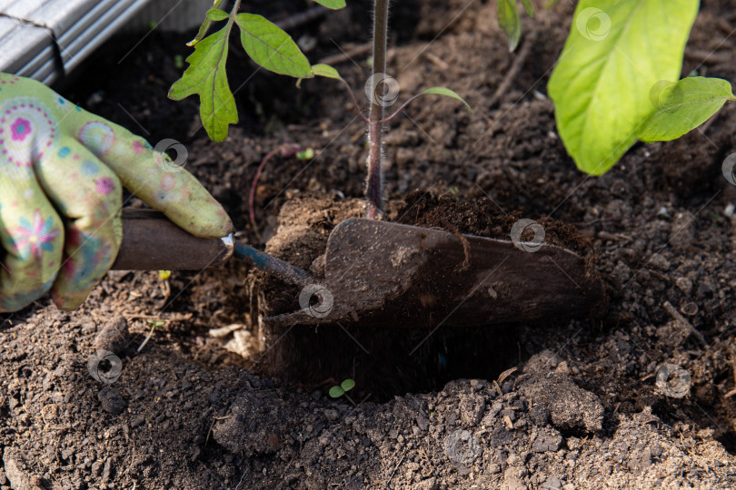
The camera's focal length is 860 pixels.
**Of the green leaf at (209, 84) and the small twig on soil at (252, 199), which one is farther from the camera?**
small twig on soil

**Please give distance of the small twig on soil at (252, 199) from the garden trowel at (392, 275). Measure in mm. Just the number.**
143

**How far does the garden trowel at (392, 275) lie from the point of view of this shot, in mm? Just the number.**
436

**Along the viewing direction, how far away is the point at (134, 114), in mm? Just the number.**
567

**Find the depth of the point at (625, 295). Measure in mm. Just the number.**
472

